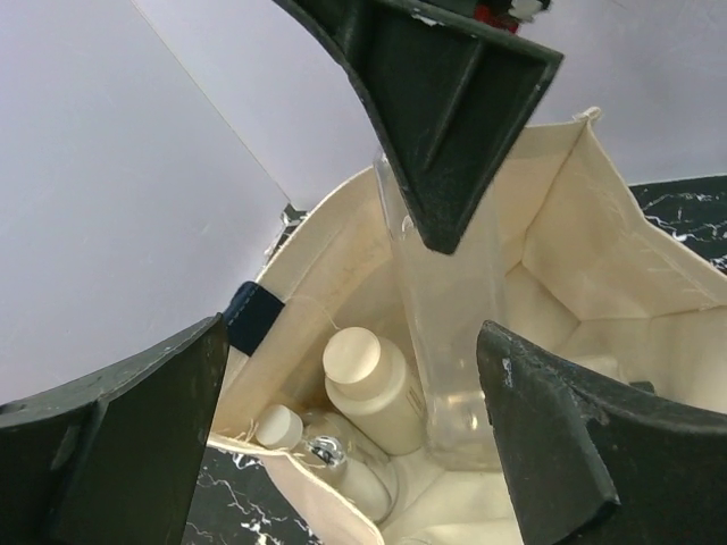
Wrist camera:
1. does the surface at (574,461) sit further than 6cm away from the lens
yes
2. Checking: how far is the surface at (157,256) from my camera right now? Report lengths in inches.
24.3in
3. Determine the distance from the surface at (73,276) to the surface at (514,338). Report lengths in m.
0.559m
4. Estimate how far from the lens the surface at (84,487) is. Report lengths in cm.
7.3cm
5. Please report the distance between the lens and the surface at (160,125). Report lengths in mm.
624mm
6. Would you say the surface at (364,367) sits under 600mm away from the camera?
yes
